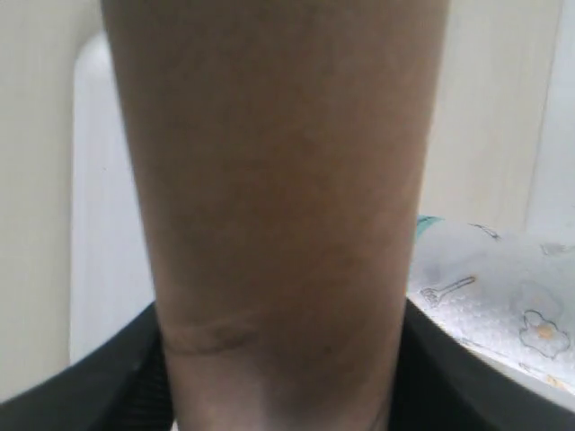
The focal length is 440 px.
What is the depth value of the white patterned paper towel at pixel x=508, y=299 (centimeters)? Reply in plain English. The picture puts the white patterned paper towel at pixel x=508, y=299 at a depth of 24.8 cm.
